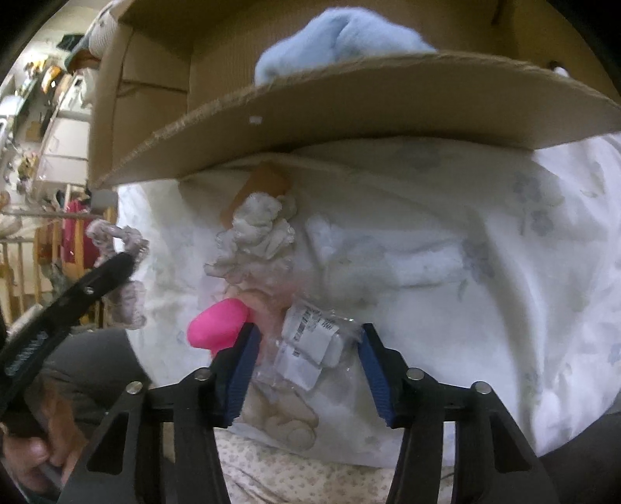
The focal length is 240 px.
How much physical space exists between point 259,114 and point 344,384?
0.137 metres

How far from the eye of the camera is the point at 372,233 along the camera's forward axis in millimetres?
118

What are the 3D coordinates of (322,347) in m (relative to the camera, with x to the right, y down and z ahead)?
(0.007, 0.042, 0.123)

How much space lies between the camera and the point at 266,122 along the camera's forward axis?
71mm

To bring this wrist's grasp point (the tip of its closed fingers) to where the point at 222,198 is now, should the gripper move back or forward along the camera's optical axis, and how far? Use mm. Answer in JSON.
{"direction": "forward", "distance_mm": 31}

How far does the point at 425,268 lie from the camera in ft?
0.356

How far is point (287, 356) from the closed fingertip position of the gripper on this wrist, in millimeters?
28

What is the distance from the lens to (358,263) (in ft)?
0.405

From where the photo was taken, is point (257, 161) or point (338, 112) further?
point (257, 161)

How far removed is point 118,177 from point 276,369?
0.526 ft

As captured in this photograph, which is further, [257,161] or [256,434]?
[256,434]

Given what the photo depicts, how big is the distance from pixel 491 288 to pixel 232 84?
0.230 metres

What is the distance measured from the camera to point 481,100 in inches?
1.59

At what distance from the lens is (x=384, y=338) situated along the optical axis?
11.8cm

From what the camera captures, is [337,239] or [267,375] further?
[267,375]

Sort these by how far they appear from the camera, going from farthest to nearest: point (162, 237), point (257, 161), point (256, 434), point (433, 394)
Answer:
point (162, 237), point (256, 434), point (257, 161), point (433, 394)

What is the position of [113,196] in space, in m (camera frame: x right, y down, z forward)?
(-1.460, -0.543, 1.284)

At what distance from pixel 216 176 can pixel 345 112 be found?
12.6 centimetres

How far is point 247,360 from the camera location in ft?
0.328

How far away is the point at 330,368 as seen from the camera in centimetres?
12.9

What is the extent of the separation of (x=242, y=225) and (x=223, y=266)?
29mm

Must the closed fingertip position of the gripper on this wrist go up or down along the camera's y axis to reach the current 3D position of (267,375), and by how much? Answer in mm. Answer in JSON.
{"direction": "down", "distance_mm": 36}

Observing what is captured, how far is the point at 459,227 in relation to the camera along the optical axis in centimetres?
9.7

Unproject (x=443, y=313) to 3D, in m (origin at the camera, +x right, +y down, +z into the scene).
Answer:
(0.068, 0.023, 0.105)

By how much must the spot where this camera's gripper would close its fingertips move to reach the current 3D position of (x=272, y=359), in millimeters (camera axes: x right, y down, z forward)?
(-25, 23, 18)

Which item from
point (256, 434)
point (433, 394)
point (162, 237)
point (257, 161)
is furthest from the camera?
point (162, 237)

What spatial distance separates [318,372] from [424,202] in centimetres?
11.1
